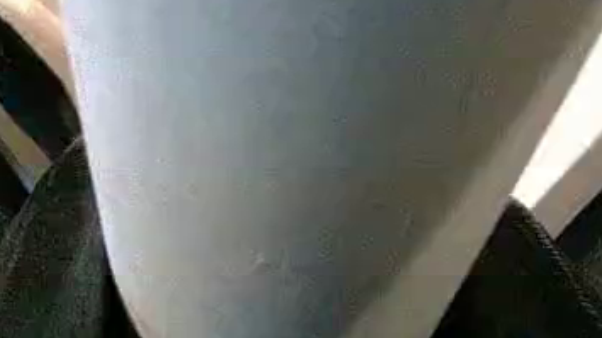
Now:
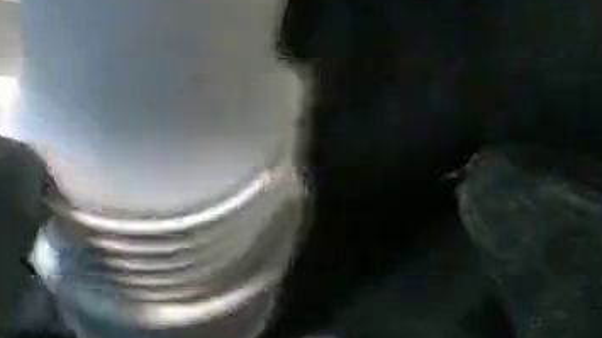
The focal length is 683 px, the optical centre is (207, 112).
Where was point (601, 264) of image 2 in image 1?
on the gripper
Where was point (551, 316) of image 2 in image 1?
on the gripper
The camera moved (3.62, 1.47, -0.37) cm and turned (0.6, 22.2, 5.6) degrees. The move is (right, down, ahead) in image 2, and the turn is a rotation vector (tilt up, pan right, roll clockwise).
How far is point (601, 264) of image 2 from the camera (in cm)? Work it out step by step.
Same point in image 1: it moves with the camera, so can't triangulate
Depth ≈ 8.2 cm
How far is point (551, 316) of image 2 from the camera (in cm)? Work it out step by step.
Same point in image 1: it moves with the camera, so can't triangulate
Depth ≈ 8.6 cm
